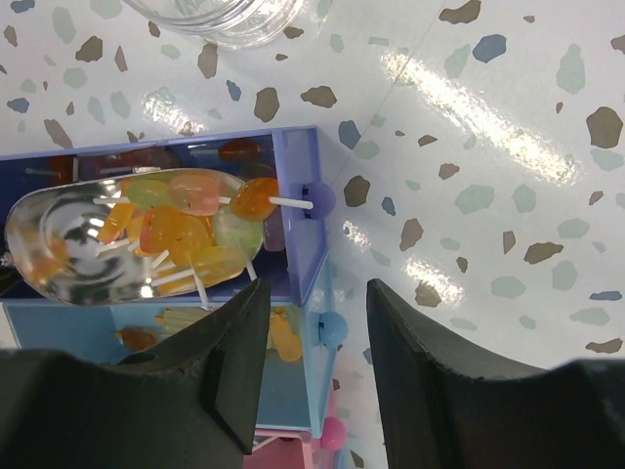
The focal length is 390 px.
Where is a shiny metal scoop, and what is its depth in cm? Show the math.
Pixel: (55, 222)
Edges: (86, 181), (104, 304)
Apparent size = √((104 - 86)² + (304 - 181)²) = 124 px
True size ≈ 5.6 cm
Distance = focal length × true size / apparent size = 390 × 5.6 / 124 = 17.6 cm
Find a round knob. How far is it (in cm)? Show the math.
Pixel: (333, 324)
Edges: (333, 312), (333, 346)
Apparent size = 346 - 312 = 34 px
True size ≈ 1.8 cm
Distance = focal length × true size / apparent size = 390 × 1.8 / 34 = 20.6 cm
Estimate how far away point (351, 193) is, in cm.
22.5
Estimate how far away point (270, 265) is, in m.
0.200
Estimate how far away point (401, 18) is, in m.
0.192
